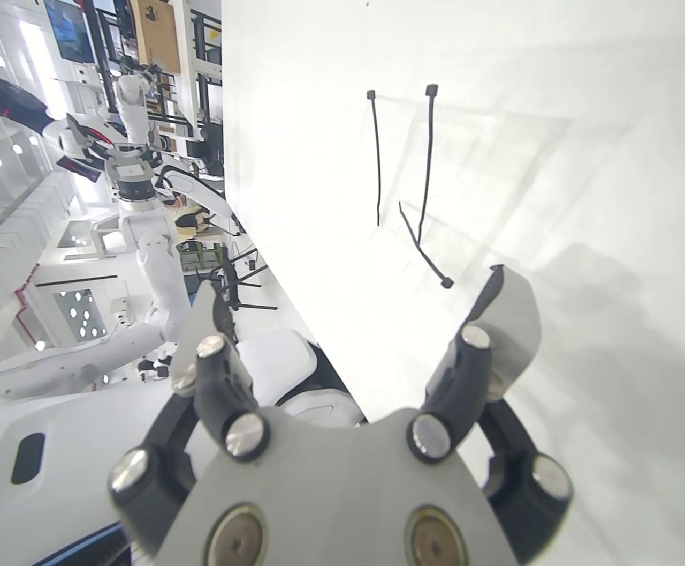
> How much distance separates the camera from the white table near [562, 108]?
11.3 cm
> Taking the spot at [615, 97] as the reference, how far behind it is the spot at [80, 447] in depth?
24.7 cm
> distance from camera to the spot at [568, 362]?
12.3 cm
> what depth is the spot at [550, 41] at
11.3 cm
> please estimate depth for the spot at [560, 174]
11.7 cm
